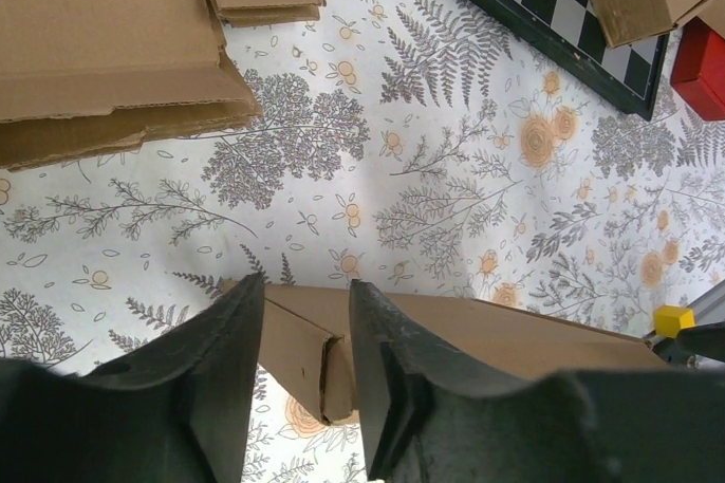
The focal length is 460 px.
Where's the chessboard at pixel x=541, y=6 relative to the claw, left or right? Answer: right
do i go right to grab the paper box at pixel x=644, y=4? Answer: Yes.
